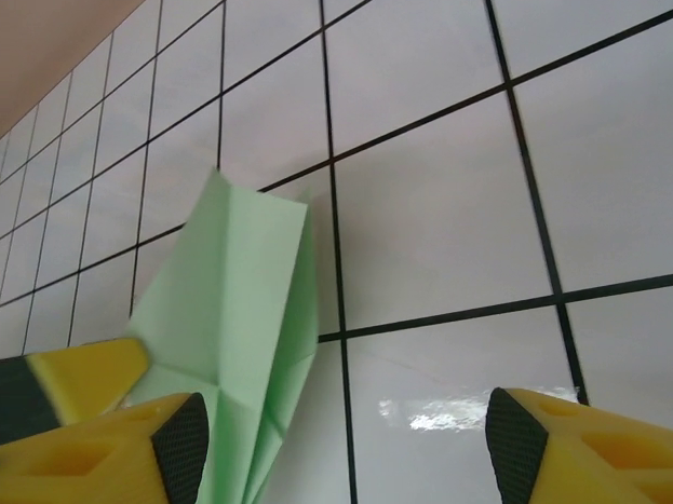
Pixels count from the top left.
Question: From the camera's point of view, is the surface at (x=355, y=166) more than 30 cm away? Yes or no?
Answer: no

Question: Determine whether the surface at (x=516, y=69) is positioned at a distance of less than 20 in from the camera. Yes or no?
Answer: yes

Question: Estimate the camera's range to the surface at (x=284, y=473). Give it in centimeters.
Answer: 21.3

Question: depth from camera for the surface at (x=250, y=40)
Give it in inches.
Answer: 12.9

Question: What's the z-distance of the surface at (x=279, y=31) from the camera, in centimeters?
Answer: 30.8

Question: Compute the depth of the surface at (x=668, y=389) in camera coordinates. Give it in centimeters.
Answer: 13.6

